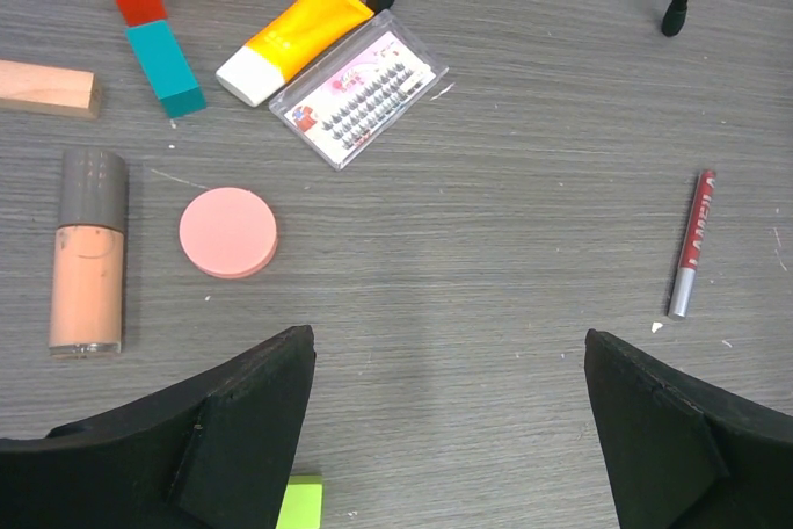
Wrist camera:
1. When the peach bottle at 87,260 and the orange tube are slid together sideways, which edge of the peach bottle at 87,260 makes contact, right or left? Answer in JSON.
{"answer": "right"}
2. From the camera's view, which side of the orange tube should I push, left or right, to slide it toward the peach bottle at 87,260? Answer in JSON.
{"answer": "right"}
3. Which side of the gripper, from the camera's view, would an incorrect description put the pink compact on, right or left? Answer in JSON.
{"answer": "right"}
4. To centre the pink compact by trimming the frame, which side should I trim, left or right? Answer in JSON.
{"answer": "right"}
